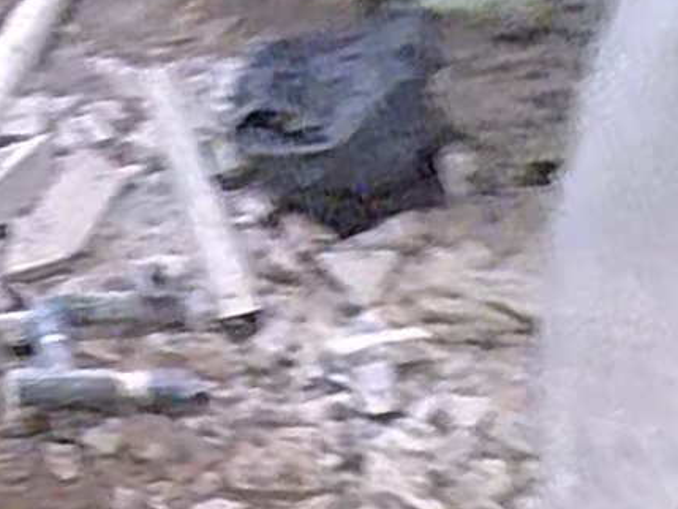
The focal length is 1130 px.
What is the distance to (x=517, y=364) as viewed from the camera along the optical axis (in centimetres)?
104.4

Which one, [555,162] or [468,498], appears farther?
[555,162]

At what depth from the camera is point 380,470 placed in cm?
90.5

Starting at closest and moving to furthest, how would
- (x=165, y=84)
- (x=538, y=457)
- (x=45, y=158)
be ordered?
(x=538, y=457), (x=45, y=158), (x=165, y=84)

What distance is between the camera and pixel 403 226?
3.664 ft

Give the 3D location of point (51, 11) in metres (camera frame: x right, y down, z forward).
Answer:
(-0.343, -0.290, 1.343)

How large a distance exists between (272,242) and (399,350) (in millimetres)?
179

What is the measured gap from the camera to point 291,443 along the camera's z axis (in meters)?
0.931

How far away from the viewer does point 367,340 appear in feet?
3.270

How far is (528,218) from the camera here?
1155mm

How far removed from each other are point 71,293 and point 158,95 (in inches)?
12.02

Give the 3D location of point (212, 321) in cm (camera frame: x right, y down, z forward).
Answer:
(-11.2, 6.0, 100.2)

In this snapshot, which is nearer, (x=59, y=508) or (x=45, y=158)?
(x=59, y=508)

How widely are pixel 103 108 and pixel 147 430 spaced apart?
0.445 meters

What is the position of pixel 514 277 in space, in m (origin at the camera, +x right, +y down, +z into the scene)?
(0.161, 0.023, 1.081)

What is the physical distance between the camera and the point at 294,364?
0.994 meters

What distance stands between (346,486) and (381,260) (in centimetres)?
27.9

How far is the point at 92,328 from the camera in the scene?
3.226ft

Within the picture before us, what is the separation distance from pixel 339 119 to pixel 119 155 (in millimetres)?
236

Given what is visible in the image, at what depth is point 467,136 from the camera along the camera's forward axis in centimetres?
128.7

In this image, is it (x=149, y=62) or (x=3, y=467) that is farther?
(x=149, y=62)

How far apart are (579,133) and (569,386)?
0.856 ft

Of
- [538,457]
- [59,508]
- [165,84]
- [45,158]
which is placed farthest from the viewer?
[165,84]
